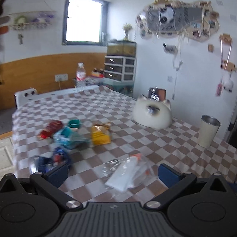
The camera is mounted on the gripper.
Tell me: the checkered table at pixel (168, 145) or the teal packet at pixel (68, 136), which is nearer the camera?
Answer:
the teal packet
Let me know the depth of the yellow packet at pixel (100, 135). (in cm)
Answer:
Roughly 40cm.
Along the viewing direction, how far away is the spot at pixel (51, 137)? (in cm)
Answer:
About 39cm from the camera.
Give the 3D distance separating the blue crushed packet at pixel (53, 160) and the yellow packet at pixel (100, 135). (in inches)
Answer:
6in or so.
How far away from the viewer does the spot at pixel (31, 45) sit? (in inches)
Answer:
Close to 45in.
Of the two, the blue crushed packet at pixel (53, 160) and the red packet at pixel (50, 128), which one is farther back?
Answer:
Looks like the red packet.
